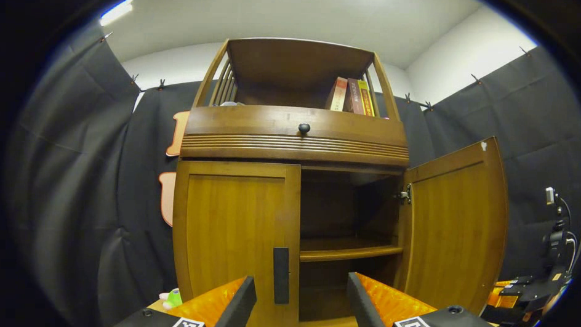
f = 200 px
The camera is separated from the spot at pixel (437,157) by 1052 millimeters.
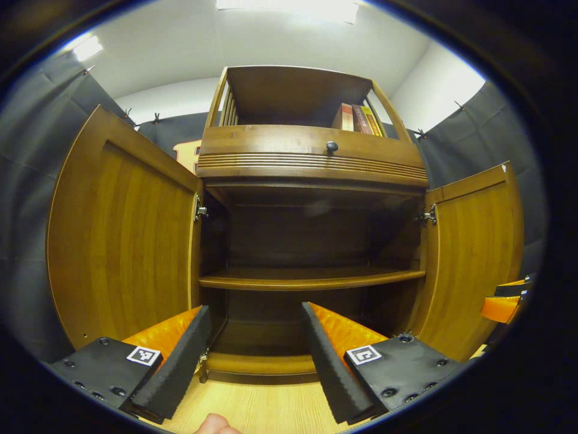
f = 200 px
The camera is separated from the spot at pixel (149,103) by 1266 millimeters.
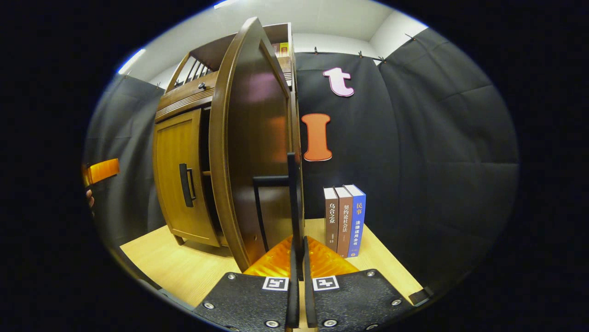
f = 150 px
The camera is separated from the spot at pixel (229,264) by 253 millimeters.
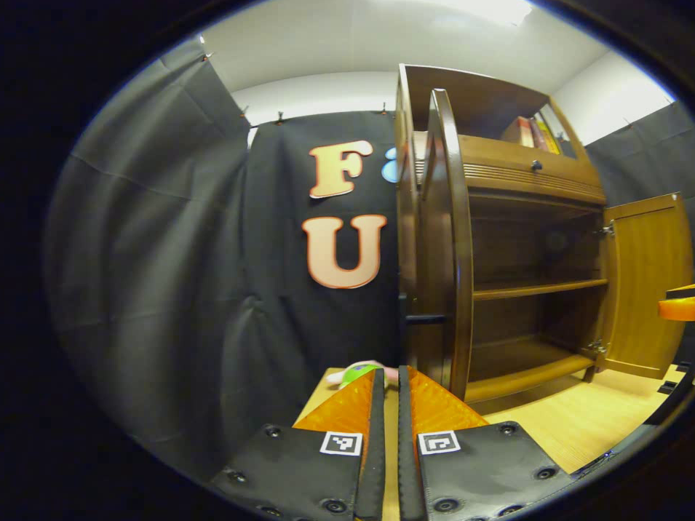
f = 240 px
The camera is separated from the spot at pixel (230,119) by 781 millimeters.
